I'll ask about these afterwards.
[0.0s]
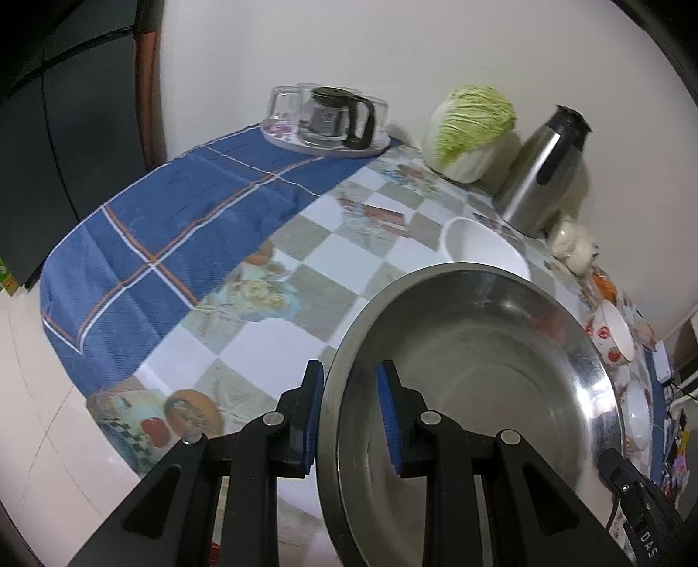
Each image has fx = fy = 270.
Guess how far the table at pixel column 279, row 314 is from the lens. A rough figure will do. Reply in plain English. Looking through the camera, the table at pixel column 279, row 314 is about 9 in away.
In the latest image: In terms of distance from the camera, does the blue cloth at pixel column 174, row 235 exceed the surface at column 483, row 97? No.
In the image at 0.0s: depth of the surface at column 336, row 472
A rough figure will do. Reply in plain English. The surface at column 336, row 472 sits 3 in from the camera.
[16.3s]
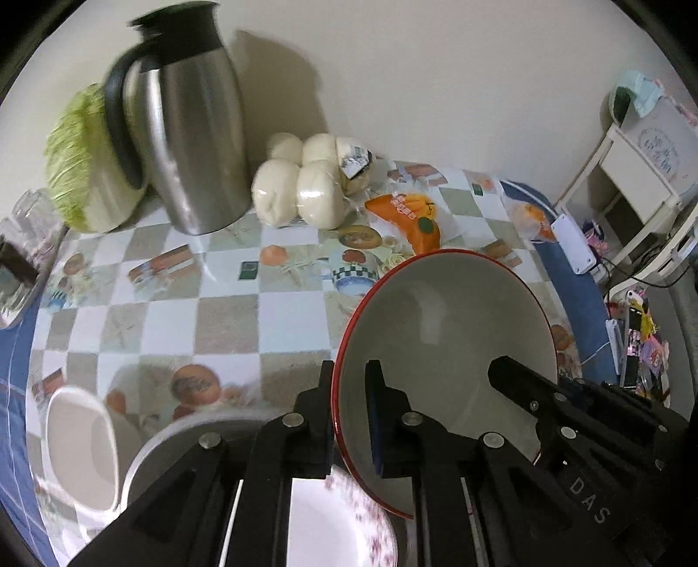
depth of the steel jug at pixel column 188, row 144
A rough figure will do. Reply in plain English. The depth at the steel jug at pixel column 188, row 144 is 8 in.
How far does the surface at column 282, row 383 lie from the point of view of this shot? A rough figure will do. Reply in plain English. The camera is separated from the surface at column 282, row 383 by 9 in.
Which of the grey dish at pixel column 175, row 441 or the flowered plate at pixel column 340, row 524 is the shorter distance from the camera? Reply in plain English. Of the flowered plate at pixel column 340, row 524 and the grey dish at pixel column 175, row 441, the one nearer the lens is the grey dish.
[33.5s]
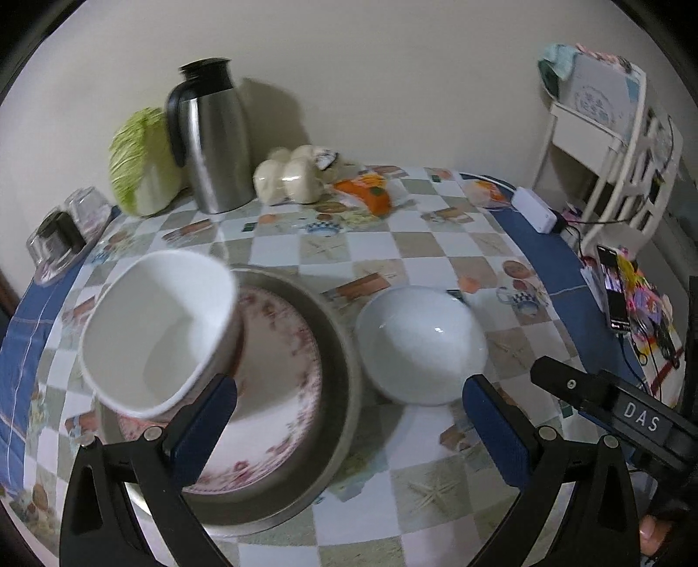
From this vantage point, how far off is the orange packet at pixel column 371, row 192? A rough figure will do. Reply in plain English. Seen from the camera, the orange packet at pixel column 371, row 192 lies at a depth of 15 in.
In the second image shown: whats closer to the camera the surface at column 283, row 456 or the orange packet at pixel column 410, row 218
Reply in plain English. Out of the surface at column 283, row 456 and the orange packet at pixel column 410, row 218, closest to the camera is the surface at column 283, row 456.
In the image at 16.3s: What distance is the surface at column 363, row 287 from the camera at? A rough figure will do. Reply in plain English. The camera is separated from the surface at column 363, row 287 by 11 in.
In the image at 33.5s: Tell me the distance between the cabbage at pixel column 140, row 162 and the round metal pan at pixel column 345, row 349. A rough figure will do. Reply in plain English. The 3D distance between the cabbage at pixel column 140, row 162 and the round metal pan at pixel column 345, row 349 comes to 18 in.
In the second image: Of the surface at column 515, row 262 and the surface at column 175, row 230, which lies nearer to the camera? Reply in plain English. Of the two, the surface at column 515, row 262 and the surface at column 175, row 230, the one nearest the camera is the surface at column 175, row 230.
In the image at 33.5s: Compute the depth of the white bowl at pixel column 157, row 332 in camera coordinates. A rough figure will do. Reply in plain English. The white bowl at pixel column 157, row 332 lies at roughly 7 in from the camera.
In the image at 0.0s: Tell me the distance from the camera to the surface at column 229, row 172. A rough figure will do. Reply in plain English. The picture puts the surface at column 229, row 172 at a depth of 13 in.
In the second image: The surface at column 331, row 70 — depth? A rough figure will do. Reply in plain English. The z-distance from the camera to the surface at column 331, row 70 is 10 in.
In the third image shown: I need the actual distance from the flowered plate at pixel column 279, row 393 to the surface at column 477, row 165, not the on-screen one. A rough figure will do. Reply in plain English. The distance separating the flowered plate at pixel column 279, row 393 and the surface at column 477, row 165 is roughly 26 in.
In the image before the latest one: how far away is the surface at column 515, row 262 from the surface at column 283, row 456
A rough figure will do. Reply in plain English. The distance separating the surface at column 283, row 456 and the surface at column 515, row 262 is roughly 16 in.
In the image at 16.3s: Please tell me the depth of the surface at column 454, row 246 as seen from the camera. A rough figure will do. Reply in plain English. The surface at column 454, row 246 sits 13 in from the camera.
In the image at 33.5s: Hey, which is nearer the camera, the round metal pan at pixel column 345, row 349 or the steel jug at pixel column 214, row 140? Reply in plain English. Of the two, the round metal pan at pixel column 345, row 349 and the steel jug at pixel column 214, row 140, the one nearest the camera is the round metal pan.
